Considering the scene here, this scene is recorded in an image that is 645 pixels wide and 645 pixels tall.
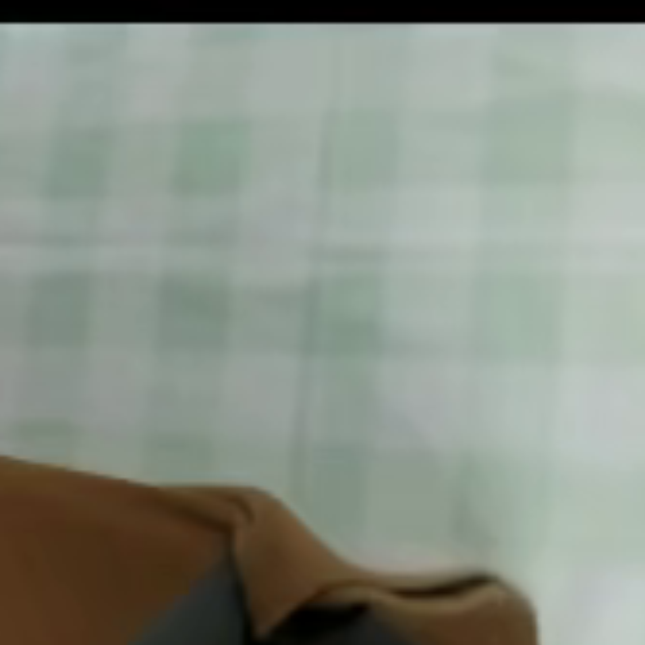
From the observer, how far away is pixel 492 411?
0.39 m

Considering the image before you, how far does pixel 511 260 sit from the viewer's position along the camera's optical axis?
39.4 centimetres

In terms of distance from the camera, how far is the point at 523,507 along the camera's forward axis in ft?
1.23

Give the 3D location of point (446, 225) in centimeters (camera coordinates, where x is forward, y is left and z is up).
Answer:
(40.6, -5.5, 4.3)

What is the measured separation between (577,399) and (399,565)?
0.342 ft

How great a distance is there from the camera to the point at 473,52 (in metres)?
0.42

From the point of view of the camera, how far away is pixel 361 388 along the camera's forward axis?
408 millimetres

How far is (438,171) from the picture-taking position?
1.351 ft

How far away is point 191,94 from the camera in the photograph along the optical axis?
46.8 cm

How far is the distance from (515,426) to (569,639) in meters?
0.09

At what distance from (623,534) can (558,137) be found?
17.0 cm

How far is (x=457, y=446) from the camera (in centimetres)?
38.8

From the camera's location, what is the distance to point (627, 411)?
37.1 centimetres

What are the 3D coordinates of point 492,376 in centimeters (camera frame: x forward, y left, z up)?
(38.9, -7.3, -2.4)

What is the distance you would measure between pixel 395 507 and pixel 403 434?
0.108 ft

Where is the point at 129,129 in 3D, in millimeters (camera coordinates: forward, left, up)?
(477, 103, 103)

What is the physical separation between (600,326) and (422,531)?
0.376 ft

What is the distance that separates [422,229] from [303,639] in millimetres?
283
